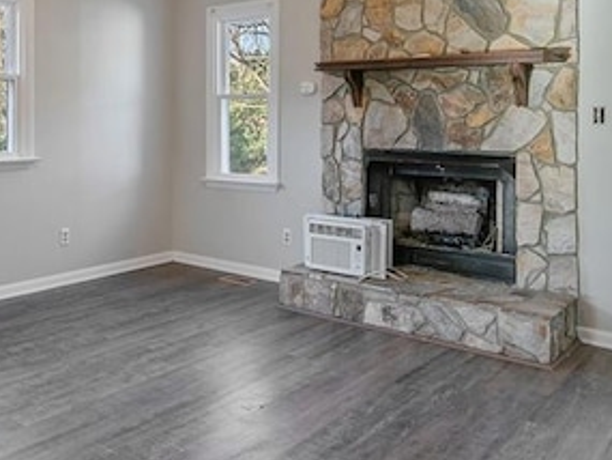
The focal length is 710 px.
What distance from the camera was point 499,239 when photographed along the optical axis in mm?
4937

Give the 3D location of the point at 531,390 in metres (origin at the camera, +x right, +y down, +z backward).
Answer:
(1.10, 0.79, -3.70)

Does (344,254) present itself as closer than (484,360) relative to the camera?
No

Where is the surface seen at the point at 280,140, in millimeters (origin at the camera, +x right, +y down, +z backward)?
(-224, -726, -5783)

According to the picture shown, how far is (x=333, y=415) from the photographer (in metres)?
3.28

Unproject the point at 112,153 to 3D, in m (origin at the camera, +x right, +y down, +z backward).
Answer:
(-1.66, -0.65, -5.91)

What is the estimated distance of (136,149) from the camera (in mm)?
6146

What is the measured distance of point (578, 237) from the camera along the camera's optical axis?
14.8 feet

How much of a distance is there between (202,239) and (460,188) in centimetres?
239

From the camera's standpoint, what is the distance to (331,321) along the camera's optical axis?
479 centimetres

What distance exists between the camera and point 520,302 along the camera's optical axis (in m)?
4.36

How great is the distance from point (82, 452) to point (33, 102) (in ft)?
10.7

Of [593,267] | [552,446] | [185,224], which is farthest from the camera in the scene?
[185,224]

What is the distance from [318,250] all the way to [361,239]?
1.17 feet

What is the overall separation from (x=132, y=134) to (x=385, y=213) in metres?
2.33

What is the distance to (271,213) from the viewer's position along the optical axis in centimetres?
589

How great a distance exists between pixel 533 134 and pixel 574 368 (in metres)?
1.46

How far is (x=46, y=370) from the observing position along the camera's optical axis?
3674 mm

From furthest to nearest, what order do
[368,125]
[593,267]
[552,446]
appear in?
[368,125], [593,267], [552,446]

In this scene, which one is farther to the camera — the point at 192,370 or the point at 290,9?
the point at 290,9

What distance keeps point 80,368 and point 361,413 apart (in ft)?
4.99

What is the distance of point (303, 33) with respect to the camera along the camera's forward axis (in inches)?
220

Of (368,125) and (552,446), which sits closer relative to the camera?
(552,446)
